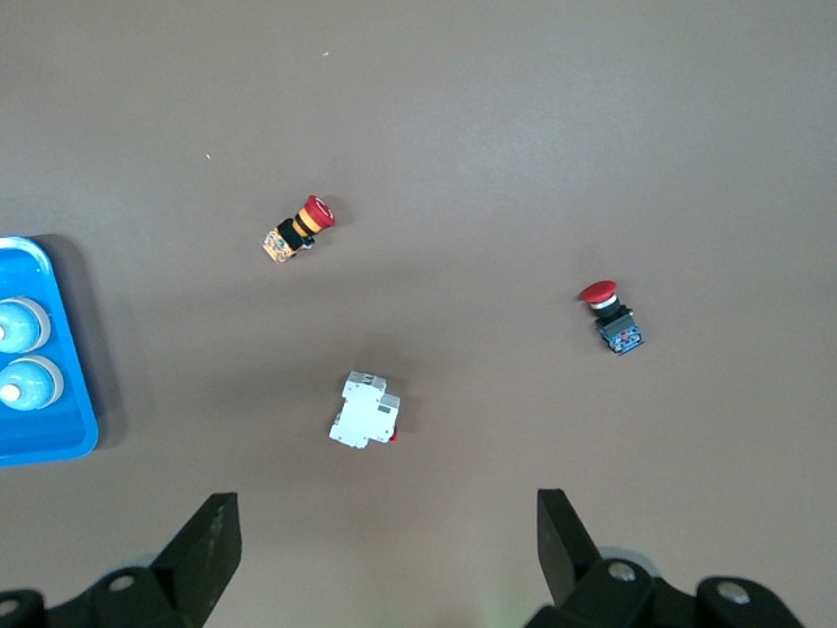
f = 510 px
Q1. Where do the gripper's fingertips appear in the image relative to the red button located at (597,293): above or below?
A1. below

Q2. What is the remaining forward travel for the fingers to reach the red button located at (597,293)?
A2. 38.5 centimeters

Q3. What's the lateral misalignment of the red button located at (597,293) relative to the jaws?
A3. 20.3 centimeters to the right

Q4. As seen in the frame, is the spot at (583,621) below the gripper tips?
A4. yes

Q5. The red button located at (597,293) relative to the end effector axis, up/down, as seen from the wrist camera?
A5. 3.9 centimeters up

